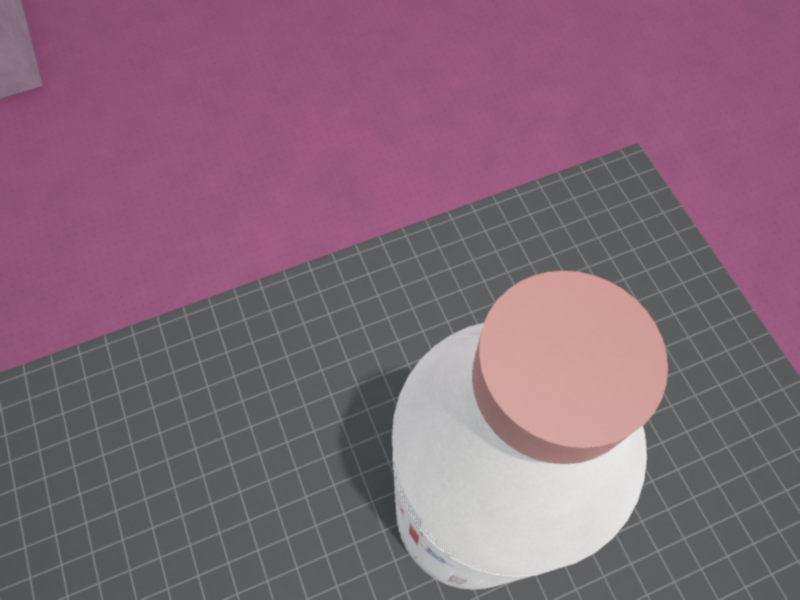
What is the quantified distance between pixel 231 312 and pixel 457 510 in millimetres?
198

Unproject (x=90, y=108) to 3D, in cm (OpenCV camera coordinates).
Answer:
(-53.5, -33.1, 117.4)

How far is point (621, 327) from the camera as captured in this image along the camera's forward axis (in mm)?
111

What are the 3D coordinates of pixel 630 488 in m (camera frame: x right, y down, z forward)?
(0.049, 0.040, 0.146)

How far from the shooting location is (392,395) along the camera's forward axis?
297mm

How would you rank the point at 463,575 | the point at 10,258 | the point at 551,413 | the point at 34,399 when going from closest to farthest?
the point at 551,413, the point at 463,575, the point at 34,399, the point at 10,258

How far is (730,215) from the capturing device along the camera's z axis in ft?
3.543

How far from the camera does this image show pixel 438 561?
0.196 m

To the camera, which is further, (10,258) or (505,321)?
(10,258)

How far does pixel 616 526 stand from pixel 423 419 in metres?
0.049

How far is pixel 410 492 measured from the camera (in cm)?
15.3

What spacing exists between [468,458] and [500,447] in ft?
0.033

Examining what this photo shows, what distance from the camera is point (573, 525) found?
137mm

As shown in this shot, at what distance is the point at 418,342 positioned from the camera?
12.08 inches

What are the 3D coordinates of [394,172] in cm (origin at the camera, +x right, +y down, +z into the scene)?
(-0.9, -21.0, 111.6)

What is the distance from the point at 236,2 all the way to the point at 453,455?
4.347ft

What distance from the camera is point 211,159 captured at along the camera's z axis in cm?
112.8

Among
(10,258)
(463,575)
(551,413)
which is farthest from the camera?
(10,258)

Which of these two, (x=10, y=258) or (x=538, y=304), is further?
(x=10, y=258)

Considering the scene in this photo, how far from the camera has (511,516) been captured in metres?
0.134

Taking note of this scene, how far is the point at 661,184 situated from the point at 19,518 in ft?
1.077

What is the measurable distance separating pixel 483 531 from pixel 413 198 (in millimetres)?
978
